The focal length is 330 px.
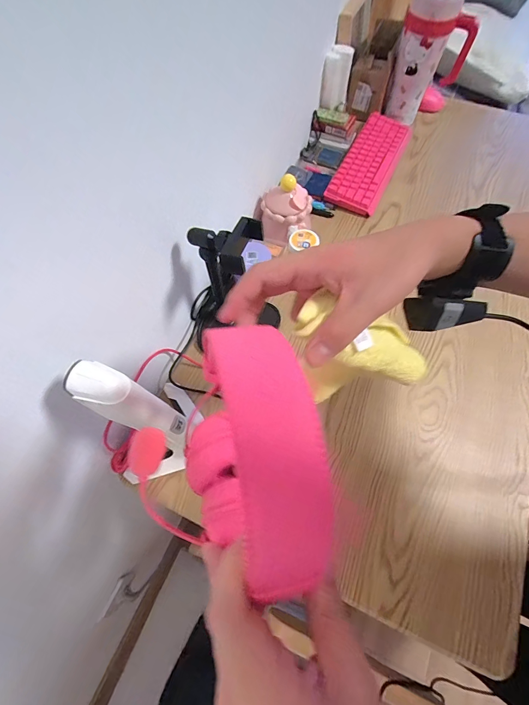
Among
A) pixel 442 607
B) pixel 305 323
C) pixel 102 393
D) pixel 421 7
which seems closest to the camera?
pixel 305 323

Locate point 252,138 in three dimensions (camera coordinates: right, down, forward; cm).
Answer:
(-3.0, -51.9, 80.0)

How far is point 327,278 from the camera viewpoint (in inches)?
9.16

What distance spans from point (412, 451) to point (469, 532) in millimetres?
125

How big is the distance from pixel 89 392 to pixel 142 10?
0.779m

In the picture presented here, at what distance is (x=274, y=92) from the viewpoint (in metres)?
0.745

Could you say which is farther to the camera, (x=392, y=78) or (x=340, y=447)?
(x=392, y=78)

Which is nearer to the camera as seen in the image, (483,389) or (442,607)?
(442,607)

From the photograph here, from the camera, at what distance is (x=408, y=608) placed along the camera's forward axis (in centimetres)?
42.9

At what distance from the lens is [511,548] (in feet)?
1.481

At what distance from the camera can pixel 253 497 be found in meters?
0.133

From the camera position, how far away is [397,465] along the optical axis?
1.646ft

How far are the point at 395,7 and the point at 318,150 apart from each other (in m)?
0.514

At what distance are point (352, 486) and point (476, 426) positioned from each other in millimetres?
219

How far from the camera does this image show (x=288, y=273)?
0.237 meters

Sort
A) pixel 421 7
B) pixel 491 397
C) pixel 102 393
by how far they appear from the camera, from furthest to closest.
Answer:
1. pixel 421 7
2. pixel 491 397
3. pixel 102 393

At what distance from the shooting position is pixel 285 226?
64.3 cm

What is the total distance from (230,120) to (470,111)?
59.7 centimetres

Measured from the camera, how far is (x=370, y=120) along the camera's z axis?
0.789m

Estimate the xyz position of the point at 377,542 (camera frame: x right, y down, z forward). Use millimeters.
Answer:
(161, 271, 469)

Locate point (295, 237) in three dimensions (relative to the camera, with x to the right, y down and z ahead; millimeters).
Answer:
(55, -204, 587)

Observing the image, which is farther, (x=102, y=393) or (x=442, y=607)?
(x=442, y=607)

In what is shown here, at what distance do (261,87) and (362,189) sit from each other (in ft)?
1.065
